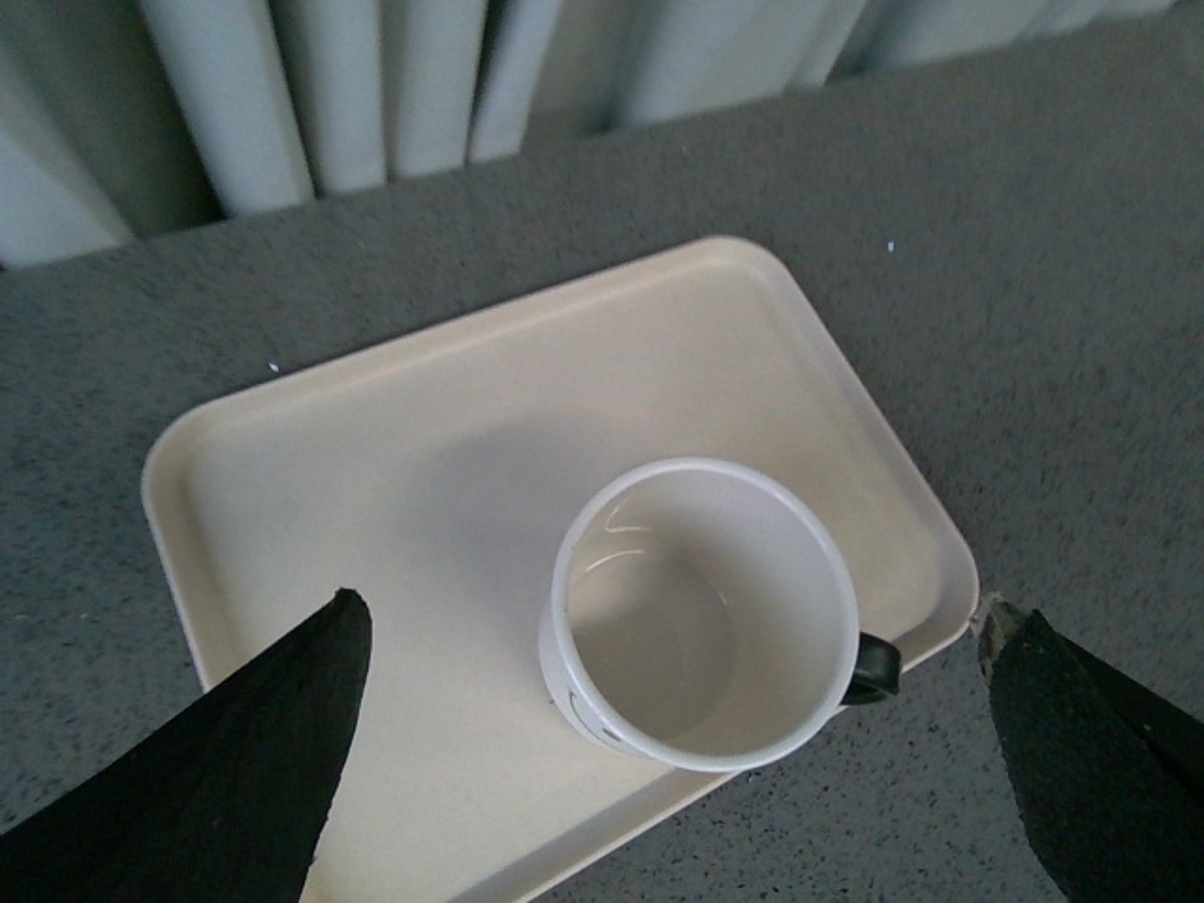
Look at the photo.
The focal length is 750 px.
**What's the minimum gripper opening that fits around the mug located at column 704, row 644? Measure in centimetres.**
~11.0 cm

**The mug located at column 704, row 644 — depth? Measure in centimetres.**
~30.2 cm

